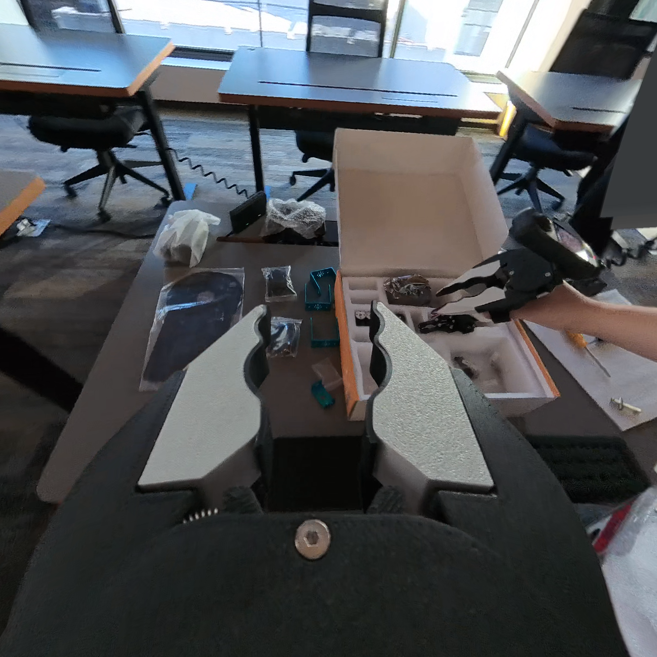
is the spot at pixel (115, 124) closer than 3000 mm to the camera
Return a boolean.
true
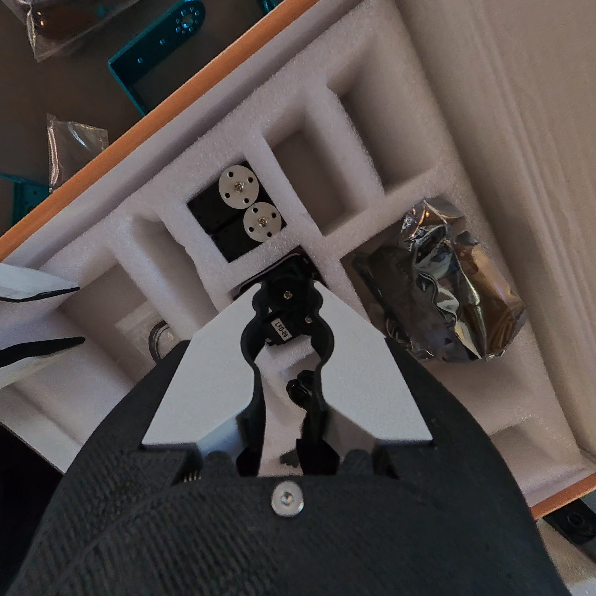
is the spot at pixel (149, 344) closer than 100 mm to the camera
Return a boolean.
false
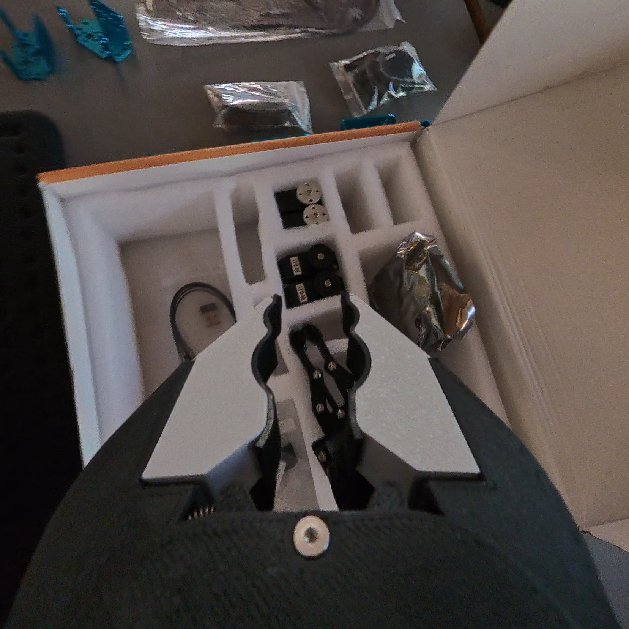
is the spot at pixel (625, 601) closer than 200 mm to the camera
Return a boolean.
false
